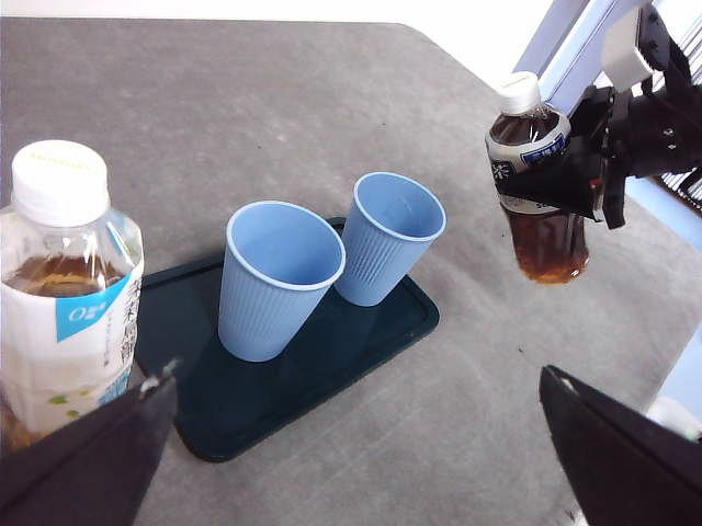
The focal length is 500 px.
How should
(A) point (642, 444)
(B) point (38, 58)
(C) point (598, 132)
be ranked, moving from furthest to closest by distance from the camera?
(B) point (38, 58) → (C) point (598, 132) → (A) point (642, 444)

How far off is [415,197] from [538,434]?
243 millimetres

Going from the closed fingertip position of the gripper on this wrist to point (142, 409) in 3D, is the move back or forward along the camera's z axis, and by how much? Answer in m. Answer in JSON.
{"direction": "back", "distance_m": 0.019}

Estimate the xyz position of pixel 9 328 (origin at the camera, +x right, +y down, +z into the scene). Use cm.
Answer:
(-14.1, 2.6, 20.1)

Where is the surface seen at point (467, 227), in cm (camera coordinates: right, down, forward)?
(14.0, -4.7, 64.4)

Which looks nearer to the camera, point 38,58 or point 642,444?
point 642,444

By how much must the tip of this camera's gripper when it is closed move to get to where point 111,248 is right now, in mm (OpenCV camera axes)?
(-101, -36, 79)

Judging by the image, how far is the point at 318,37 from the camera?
87.5cm

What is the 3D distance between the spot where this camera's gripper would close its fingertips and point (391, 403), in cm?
31.1

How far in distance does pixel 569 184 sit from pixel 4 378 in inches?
15.54

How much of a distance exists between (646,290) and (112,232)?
703 mm

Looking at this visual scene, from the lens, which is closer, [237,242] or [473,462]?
[237,242]

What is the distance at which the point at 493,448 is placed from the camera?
0.427 meters

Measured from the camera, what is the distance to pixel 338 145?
0.665 metres

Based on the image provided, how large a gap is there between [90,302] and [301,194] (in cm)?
38.3

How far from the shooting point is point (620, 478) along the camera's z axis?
0.090 metres

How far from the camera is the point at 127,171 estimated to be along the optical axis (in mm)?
490

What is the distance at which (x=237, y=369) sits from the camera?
1.265 feet

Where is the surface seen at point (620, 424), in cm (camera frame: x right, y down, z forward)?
(4.7, 2.9, 9.0)

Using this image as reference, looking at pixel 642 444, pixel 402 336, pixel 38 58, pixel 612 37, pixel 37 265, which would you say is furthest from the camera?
pixel 38 58

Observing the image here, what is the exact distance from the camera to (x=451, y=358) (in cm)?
47.9

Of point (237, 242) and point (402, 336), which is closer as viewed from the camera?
point (237, 242)

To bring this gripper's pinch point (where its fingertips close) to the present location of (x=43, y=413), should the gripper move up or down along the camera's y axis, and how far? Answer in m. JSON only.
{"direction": "down", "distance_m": 0.045}

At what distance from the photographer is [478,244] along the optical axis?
626 millimetres

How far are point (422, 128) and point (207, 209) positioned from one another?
1.354 feet

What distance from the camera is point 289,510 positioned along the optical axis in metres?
0.334

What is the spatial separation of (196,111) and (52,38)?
18.9cm
